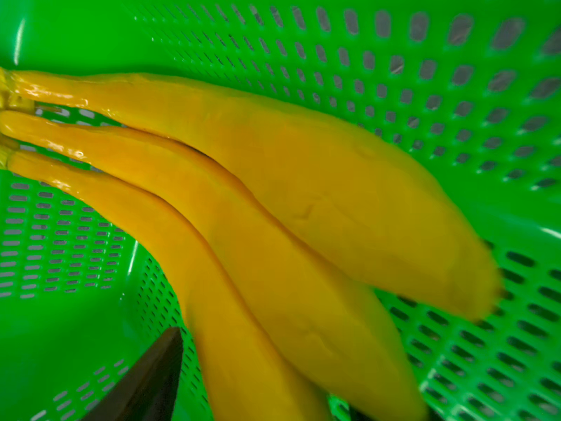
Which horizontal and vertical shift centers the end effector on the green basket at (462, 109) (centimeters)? 6.8cm right; 8.0cm up
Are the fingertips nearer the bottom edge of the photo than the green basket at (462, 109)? yes
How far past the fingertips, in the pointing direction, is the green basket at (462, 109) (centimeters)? 2.0cm
